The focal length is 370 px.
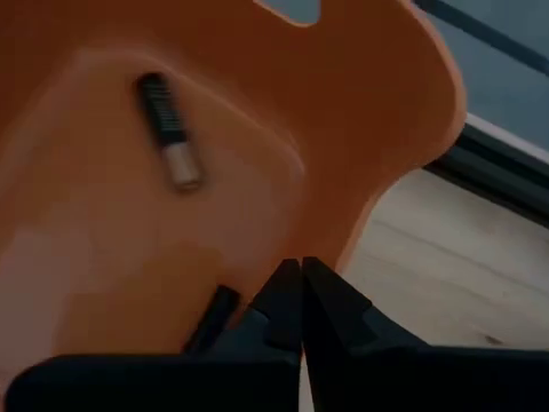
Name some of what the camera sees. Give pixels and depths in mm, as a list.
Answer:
- wall (345, 218): 134 mm
- battery (167, 129): 148 mm

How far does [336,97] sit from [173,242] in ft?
0.273

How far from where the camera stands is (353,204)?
13.5cm

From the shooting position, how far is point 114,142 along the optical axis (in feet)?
0.488

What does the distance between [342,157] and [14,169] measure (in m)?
0.127

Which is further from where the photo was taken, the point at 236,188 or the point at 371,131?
the point at 236,188

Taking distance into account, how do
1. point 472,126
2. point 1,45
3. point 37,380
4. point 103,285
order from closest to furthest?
point 37,380 < point 1,45 < point 103,285 < point 472,126

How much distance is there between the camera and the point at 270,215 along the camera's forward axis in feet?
0.515

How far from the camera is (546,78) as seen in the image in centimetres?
121.9

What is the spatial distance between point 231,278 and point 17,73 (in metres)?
0.109

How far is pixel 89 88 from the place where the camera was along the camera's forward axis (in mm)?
149

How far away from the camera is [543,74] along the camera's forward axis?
121.9 cm

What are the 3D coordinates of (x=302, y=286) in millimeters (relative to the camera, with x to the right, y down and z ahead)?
(6, 19, 86)

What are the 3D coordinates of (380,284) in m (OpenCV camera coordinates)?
(0.046, 0.035, 0.166)

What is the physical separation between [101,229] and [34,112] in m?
0.053

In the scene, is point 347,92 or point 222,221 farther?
point 222,221

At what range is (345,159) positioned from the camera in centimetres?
14.6

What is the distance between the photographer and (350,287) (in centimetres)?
8.4
